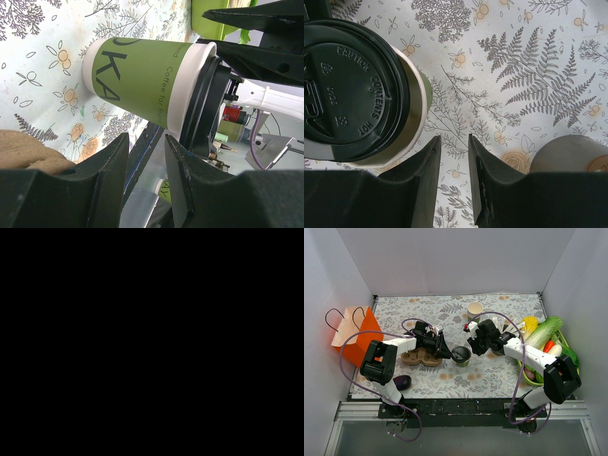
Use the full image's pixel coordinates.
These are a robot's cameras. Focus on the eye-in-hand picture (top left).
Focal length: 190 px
How much more must the gripper move forward for its fingers to be level with the cup at (142,85) in centimeters? Roughly 2.9 cm ahead of the tips.
I need to line up with the cup at (142,85). How far sideways in centimeters? 0.3 cm left.
